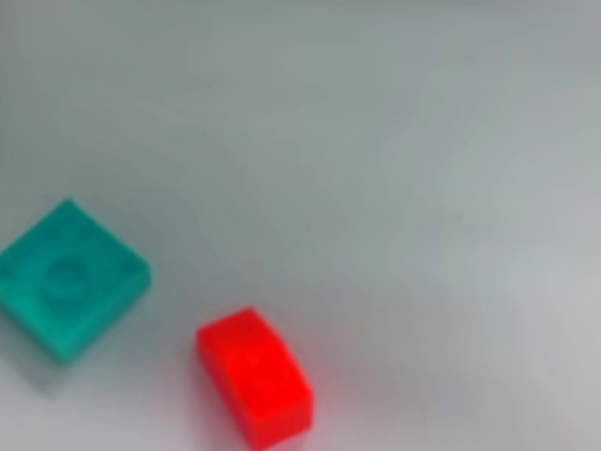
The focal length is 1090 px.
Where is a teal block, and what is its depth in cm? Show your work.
Position in the image: (67, 276)
Endpoints: (14, 330), (112, 233)
Apparent size = √((112 − 14)² + (330 − 233)²) = 138 px
True size ≈ 3.4 cm
Distance from the camera = focal length × true size ÷ apparent size = 1090 × 3.4 ÷ 138 = 26.9 cm
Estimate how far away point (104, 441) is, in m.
0.257
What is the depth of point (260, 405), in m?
0.241
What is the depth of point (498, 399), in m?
0.256
